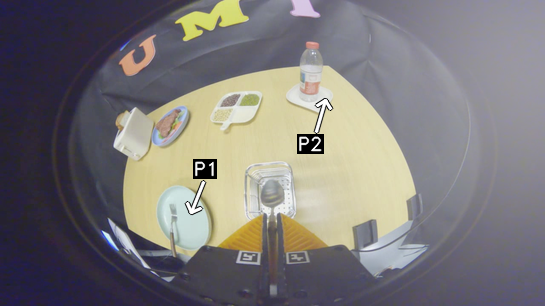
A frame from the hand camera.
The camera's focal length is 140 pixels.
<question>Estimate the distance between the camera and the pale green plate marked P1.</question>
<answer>around 10.7 inches</answer>
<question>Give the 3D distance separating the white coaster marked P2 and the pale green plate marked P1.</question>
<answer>around 20.9 inches</answer>
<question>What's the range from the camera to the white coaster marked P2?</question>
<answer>around 15.0 inches</answer>
